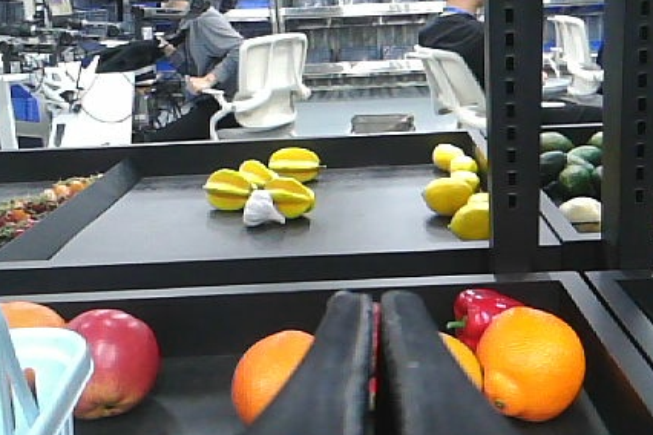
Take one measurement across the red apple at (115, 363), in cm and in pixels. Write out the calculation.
True size ≈ 9.4 cm
Edge pixels: (112, 310), (119, 414)
Size in the image = √((119 - 112)² + (414 - 310)²) = 104 px
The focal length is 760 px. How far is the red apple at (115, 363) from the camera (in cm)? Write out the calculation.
Depth = focal length · true size / size in the image = 760 · 9.4 / 104 = 68.7 cm
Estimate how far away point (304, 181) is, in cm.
151.7
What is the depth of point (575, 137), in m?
1.58
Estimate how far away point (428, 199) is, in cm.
125.5
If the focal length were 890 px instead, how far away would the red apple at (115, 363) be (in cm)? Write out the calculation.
Depth = focal length · true size / size in the image = 890 · 9.4 / 104 = 80.4 cm
